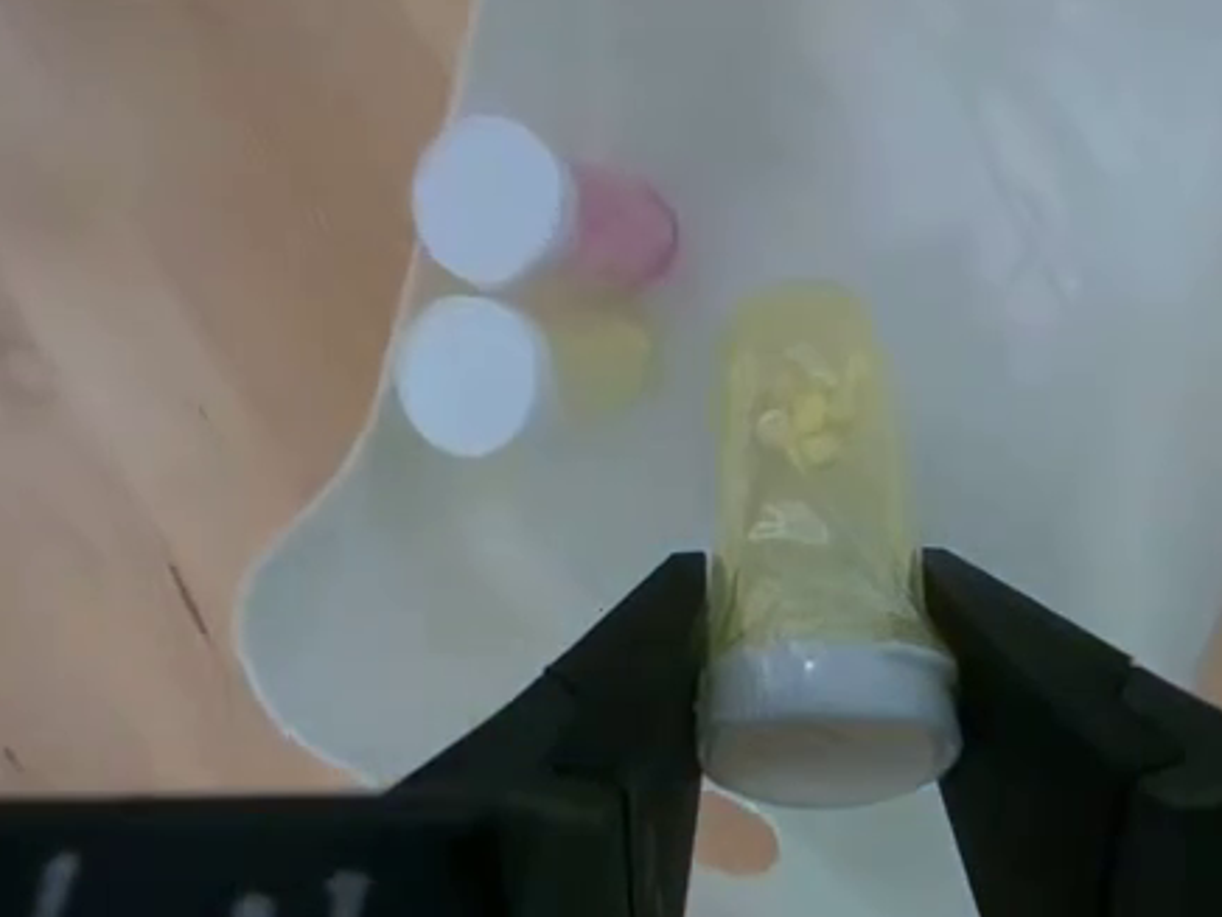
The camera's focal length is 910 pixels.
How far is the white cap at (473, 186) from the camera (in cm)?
14.5
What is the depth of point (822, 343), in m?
0.128
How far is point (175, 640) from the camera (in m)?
0.253
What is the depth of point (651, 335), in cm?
20.3
